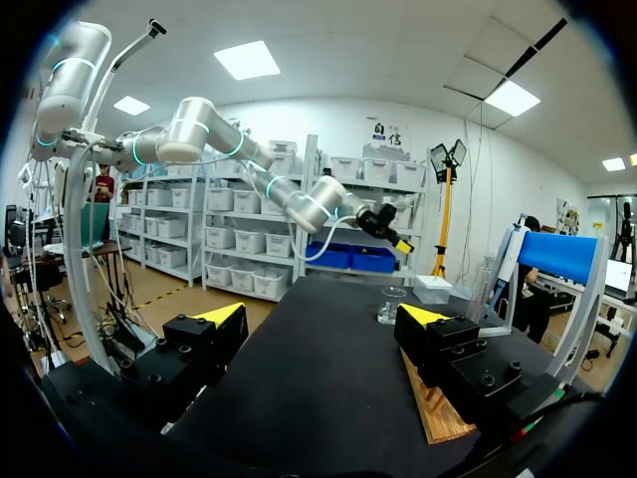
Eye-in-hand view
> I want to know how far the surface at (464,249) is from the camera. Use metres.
It's about 2.273 metres away.
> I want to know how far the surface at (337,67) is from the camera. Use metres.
It's about 1.757 metres away.
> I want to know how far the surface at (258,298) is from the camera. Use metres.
It's about 2.239 metres away.
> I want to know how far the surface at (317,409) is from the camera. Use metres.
It's about 0.204 metres away.
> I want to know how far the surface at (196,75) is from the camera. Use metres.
It's about 1.713 metres away.
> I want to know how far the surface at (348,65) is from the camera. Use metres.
It's about 1.700 metres away.
